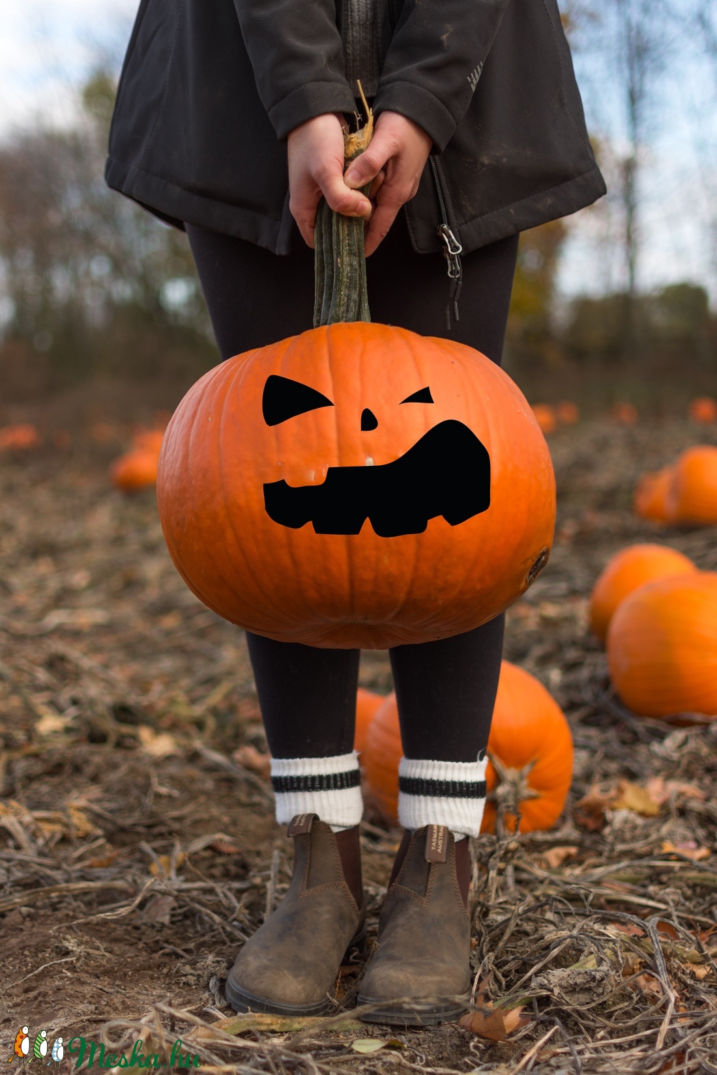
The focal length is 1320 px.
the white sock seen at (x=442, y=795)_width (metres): 0.10
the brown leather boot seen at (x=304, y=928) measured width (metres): 0.10
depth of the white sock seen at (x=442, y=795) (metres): 1.45
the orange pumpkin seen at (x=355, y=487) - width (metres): 0.39
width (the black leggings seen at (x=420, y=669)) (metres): 0.42
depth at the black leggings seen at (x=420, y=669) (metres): 1.47
